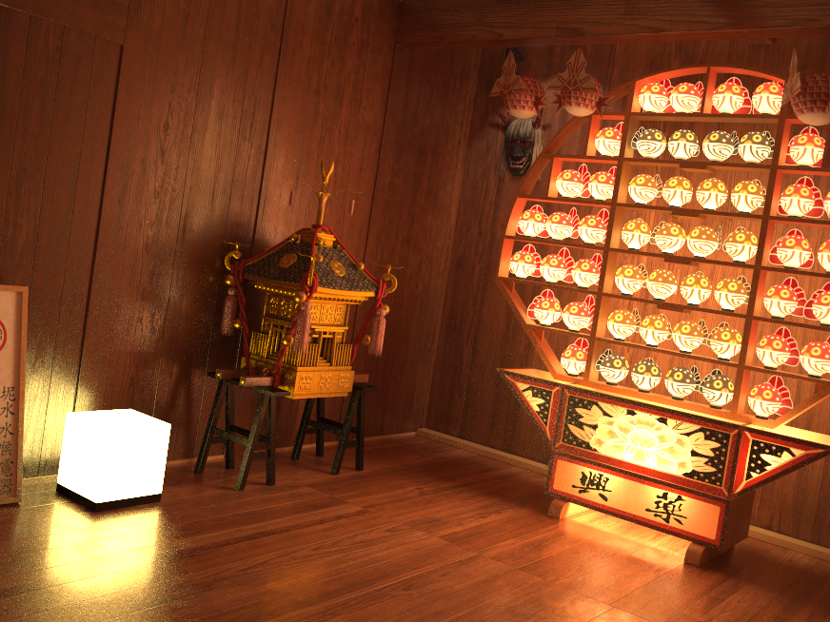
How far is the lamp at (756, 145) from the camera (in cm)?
375.9
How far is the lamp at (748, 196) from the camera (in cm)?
376.4
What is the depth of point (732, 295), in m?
3.719
